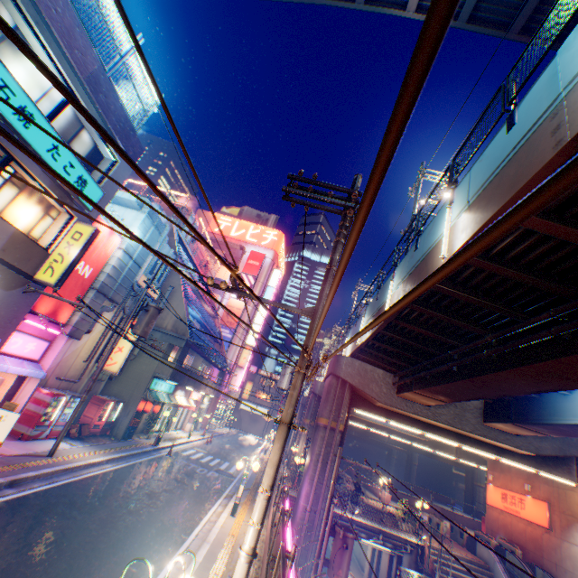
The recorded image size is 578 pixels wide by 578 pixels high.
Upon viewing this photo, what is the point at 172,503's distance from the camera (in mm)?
11961

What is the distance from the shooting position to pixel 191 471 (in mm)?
17391

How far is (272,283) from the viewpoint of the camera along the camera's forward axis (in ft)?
160

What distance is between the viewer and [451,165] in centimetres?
945

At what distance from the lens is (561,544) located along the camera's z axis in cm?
1880

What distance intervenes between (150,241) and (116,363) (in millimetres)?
7382

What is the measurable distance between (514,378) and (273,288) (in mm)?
39915

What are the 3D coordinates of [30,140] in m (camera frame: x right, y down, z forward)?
(-7.54, -4.33, 8.42)

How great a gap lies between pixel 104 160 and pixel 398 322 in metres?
14.1

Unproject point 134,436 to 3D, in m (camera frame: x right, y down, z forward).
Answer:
(-10.88, 10.37, 20.30)

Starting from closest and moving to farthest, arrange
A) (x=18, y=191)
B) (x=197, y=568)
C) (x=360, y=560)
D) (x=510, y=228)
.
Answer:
(x=510, y=228)
(x=197, y=568)
(x=18, y=191)
(x=360, y=560)

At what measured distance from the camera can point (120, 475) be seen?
13008 millimetres

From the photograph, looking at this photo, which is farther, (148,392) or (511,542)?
(511,542)

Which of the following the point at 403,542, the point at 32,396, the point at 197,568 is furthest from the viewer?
the point at 403,542

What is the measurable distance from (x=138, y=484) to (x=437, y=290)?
48.1 ft

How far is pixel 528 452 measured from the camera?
17391mm

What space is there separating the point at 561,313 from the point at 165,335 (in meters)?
21.4

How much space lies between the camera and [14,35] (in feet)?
3.66

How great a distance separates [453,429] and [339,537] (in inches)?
441

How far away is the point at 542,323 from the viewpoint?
8500mm

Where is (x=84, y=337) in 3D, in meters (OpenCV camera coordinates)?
(-10.82, 2.56, 15.29)

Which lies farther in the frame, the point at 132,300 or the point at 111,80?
the point at 132,300
